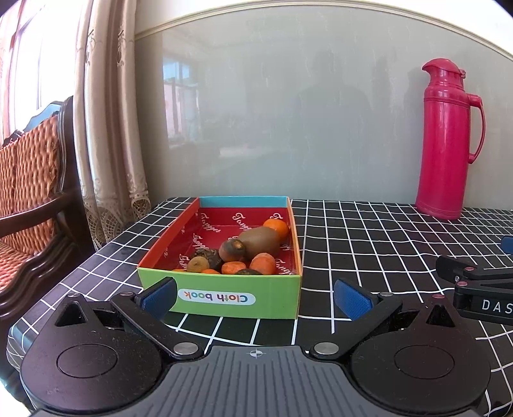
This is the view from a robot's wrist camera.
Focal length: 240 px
### I'd like to know the width of the fruit seen at (x=232, y=249). Give it in m.
In reality, the fruit seen at (x=232, y=249) is 0.034 m wide.

### closest to cam between the box seen at (x=211, y=220) and the fruit seen at (x=232, y=249)?
Of the fruit seen at (x=232, y=249) and the box seen at (x=211, y=220), the one nearer the lens is the fruit.

